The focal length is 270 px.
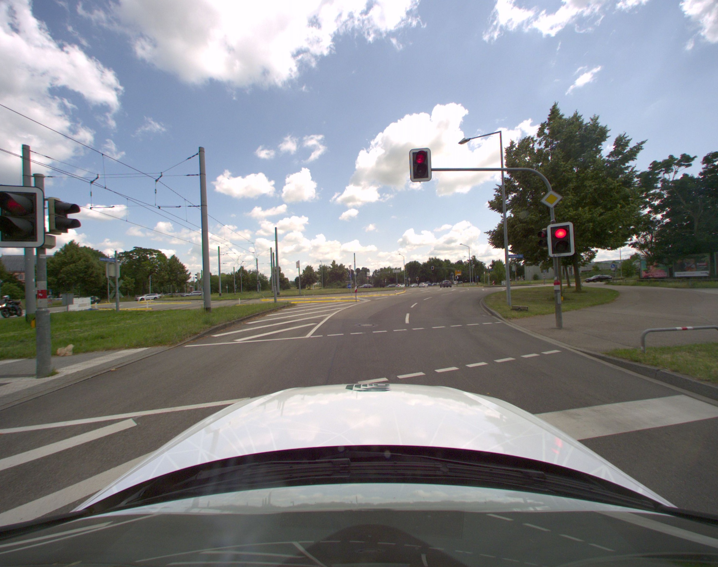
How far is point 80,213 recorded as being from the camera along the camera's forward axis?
195 inches

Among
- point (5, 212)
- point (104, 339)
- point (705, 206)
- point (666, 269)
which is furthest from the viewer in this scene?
point (666, 269)

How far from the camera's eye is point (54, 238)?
15.6ft

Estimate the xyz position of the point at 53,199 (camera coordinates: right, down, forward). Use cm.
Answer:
(-547, -143, 473)

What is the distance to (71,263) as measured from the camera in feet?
165

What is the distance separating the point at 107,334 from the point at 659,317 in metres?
18.3

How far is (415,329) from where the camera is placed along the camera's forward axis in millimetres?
8494

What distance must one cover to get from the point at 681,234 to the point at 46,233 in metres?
56.3

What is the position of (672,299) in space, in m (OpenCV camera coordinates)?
(16.71, 0.92, 14.57)

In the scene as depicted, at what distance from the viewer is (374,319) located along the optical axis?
35.7ft

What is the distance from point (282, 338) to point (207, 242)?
9.40 meters

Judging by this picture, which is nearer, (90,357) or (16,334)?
(90,357)

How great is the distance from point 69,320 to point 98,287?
185 ft

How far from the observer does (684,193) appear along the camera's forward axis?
109 ft

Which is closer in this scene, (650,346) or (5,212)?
(5,212)

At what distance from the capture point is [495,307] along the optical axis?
531 inches

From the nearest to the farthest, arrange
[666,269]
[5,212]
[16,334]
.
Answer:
1. [5,212]
2. [16,334]
3. [666,269]

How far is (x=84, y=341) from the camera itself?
24.0 feet

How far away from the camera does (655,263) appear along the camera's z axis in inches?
1480

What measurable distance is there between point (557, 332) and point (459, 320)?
11.1 feet

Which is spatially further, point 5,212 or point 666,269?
point 666,269

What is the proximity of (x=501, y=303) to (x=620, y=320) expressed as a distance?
6750mm

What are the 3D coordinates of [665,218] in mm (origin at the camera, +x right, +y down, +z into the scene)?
(38551, -8073, 34316)
